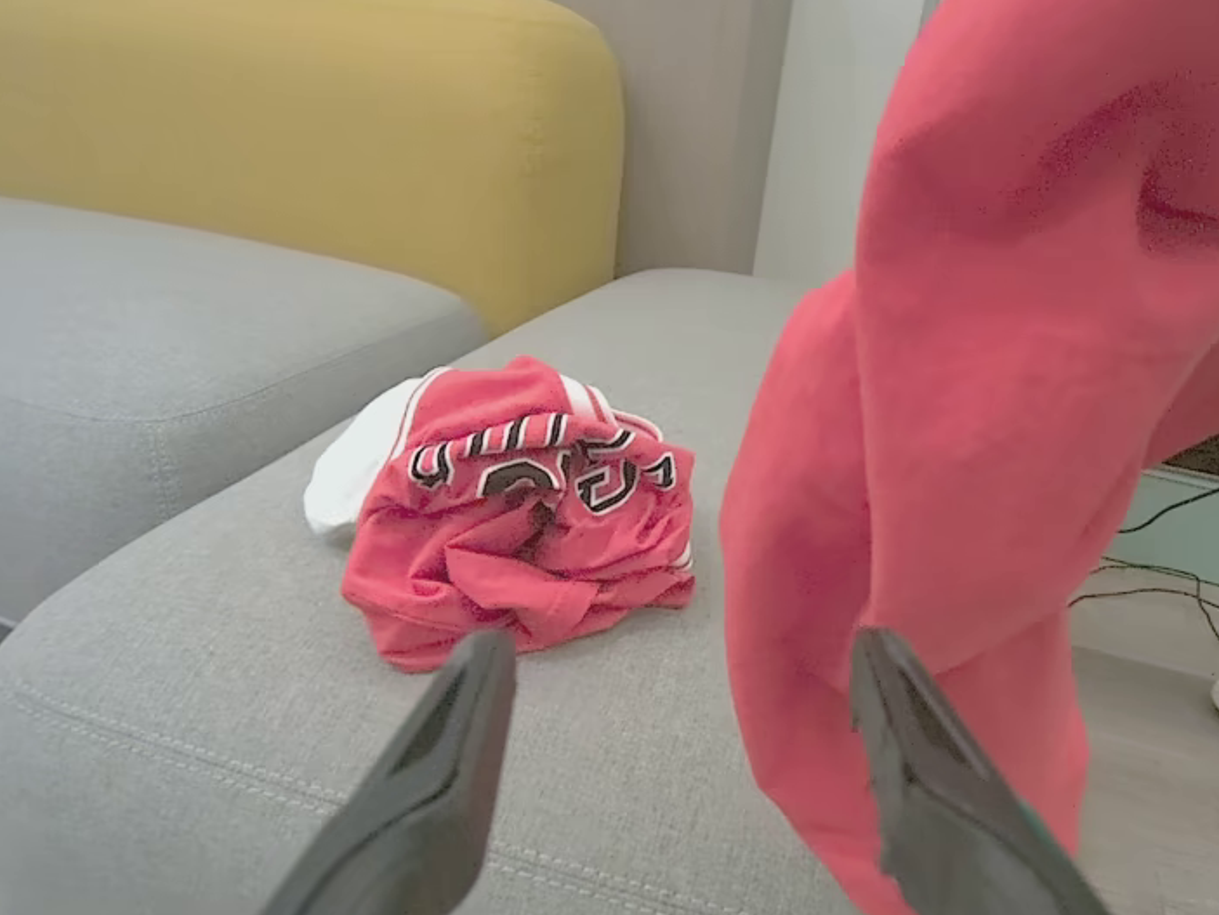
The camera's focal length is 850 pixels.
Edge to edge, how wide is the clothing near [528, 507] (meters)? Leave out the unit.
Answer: 0.170
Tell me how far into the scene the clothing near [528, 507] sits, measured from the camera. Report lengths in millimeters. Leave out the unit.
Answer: 415
